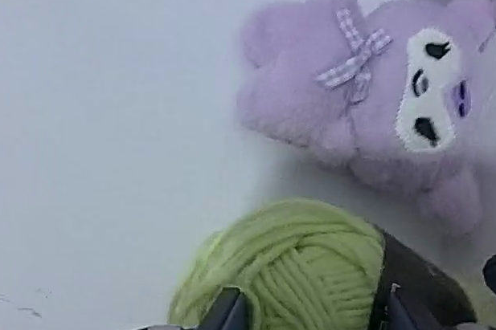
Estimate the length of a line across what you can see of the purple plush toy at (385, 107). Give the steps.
Actual span: about 8.9 cm
Opposite edges: (239, 94), (471, 115)
Span in pixels = sqrt((471 - 239)^2 + (115 - 94)^2) = 233 px
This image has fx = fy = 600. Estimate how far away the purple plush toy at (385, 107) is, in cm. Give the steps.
Distance = focal length * actual span / span in pixels = 600 * 8.9 / 233 = 22.9 cm
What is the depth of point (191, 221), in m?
0.207
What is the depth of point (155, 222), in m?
0.201
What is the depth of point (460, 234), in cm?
24.5
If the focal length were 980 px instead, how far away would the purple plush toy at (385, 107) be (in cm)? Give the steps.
Distance = focal length * actual span / span in pixels = 980 * 8.9 / 233 = 37.4 cm
